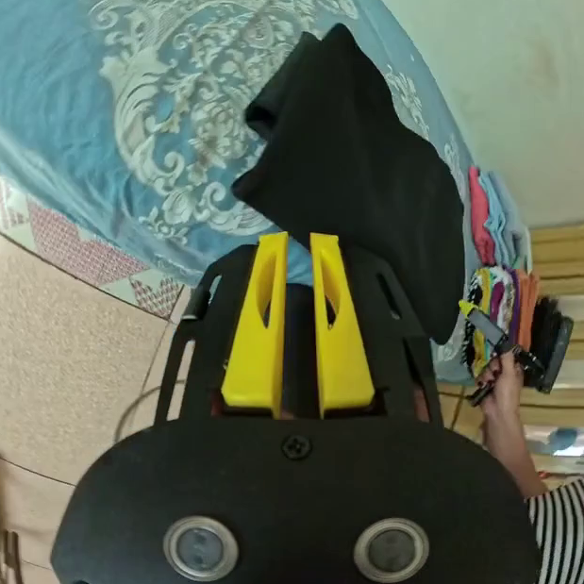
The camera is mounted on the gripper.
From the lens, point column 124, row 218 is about 247 millimetres away.
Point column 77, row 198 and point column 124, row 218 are 58 millimetres apart.
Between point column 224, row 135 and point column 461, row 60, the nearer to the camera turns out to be point column 224, row 135.
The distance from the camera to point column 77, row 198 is 216 millimetres.
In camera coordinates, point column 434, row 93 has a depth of 756 millimetres.
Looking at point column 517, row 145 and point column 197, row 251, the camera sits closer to point column 197, row 251.
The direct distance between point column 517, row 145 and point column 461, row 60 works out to 570 millimetres.
